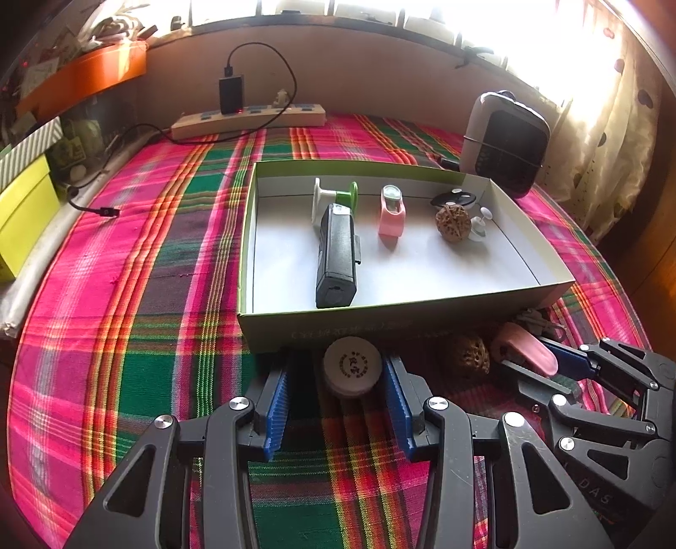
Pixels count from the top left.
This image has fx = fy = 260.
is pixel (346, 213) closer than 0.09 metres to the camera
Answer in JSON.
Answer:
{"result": false}
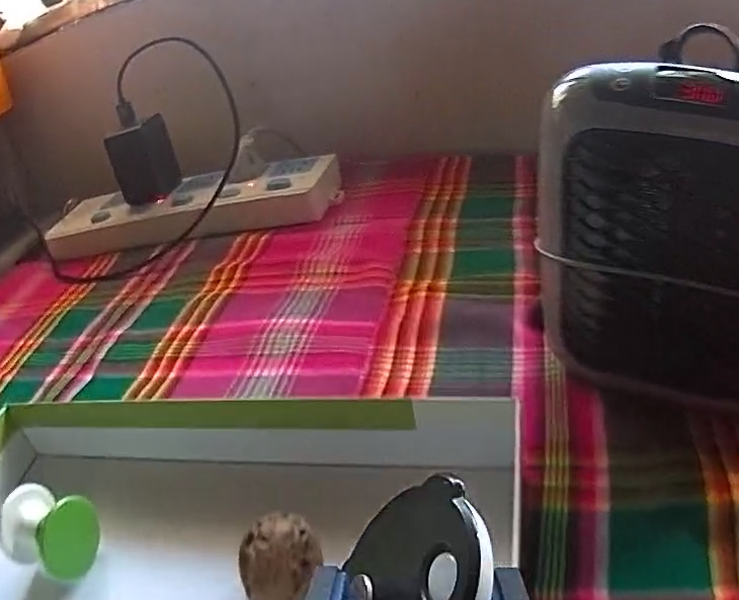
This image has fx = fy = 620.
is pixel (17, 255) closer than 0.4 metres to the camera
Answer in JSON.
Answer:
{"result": false}
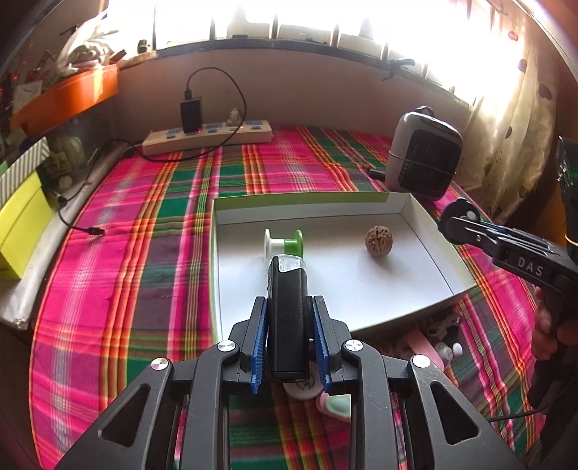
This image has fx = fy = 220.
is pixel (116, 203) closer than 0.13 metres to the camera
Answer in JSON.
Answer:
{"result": false}
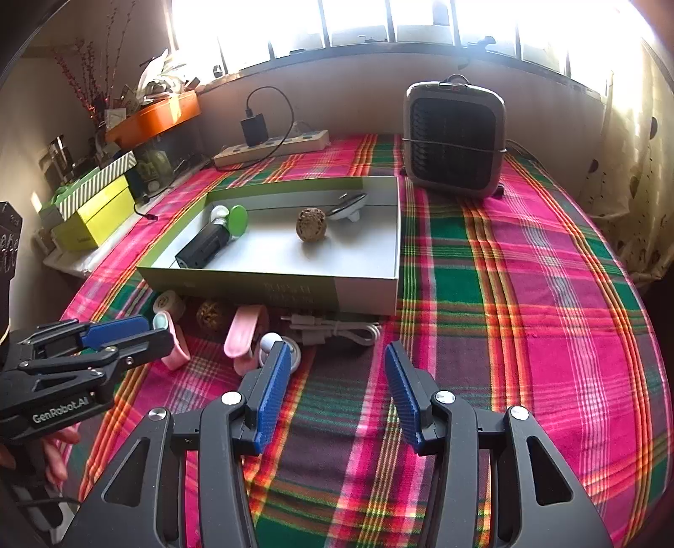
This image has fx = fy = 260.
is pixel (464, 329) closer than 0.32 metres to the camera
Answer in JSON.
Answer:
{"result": true}
